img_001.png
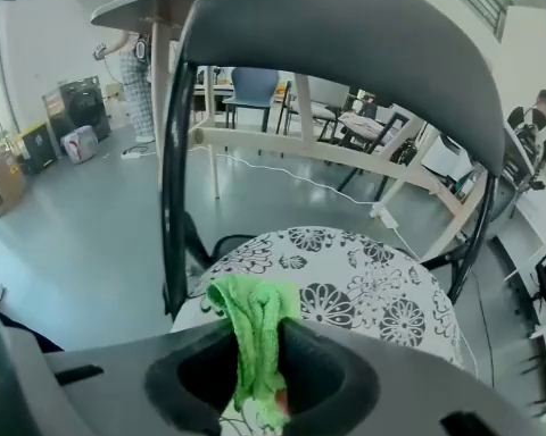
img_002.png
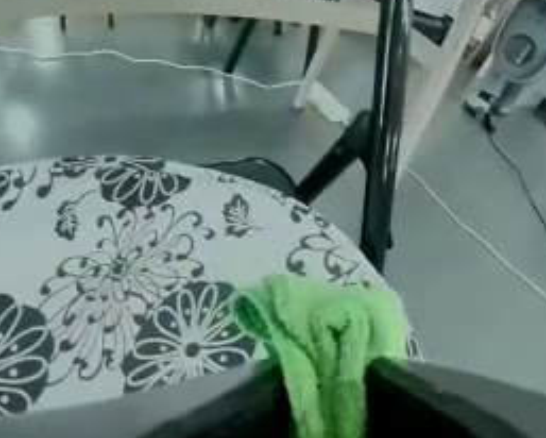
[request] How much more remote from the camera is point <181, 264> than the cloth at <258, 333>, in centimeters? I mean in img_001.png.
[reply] 5.2 cm
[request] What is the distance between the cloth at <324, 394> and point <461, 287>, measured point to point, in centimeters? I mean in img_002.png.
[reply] 83.7 cm
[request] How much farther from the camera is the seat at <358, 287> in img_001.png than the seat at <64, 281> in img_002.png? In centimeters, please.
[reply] 3.0 cm
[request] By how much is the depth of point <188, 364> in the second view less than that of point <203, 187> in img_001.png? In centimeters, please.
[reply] 85.2 cm
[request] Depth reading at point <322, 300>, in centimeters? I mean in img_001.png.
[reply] 18.9 cm
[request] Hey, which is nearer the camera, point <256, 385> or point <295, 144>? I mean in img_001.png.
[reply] point <256, 385>
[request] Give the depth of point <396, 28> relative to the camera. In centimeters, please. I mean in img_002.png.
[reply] 16.9 cm
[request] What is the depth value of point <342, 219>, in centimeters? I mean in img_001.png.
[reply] 98.4 cm
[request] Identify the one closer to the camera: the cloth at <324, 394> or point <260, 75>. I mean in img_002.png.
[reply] the cloth at <324, 394>
